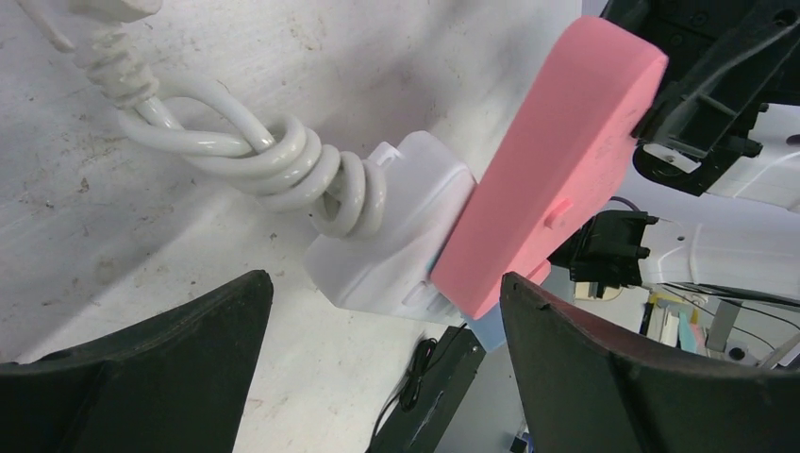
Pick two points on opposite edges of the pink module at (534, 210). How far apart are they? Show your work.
True size ~ 12.7 cm
Edges: (476, 318), (630, 34)
Size in the image = sqrt((630 - 476)**2 + (318 - 34)**2) = 323 px
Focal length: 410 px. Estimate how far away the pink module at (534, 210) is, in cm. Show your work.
Depth = focal length * true size / size in the image = 410 * 12.7 / 323 = 16.1 cm
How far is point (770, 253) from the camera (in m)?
0.389
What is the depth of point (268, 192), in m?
0.124
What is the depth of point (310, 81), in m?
0.209
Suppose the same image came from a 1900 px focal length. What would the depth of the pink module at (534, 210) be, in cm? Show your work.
Depth = focal length * true size / size in the image = 1900 * 12.7 / 323 = 74.7 cm
